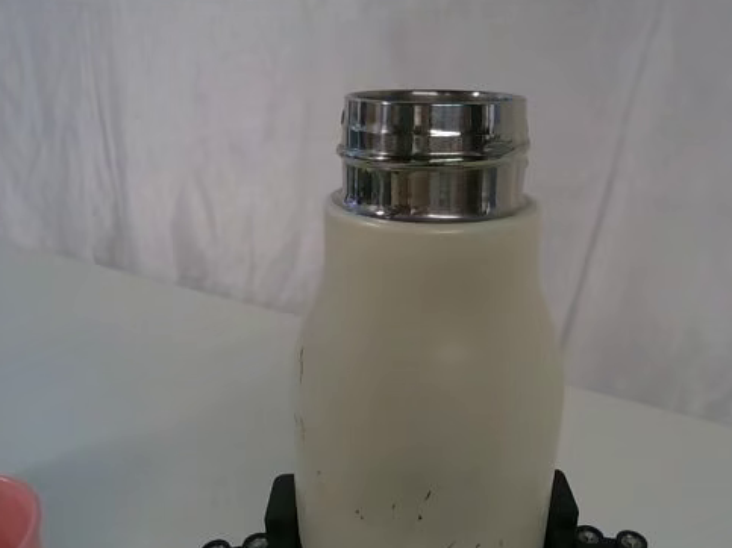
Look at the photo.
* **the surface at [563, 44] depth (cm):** 42.6
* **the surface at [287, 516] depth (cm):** 15.1
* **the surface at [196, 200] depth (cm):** 65.7
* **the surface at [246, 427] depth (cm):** 39.5
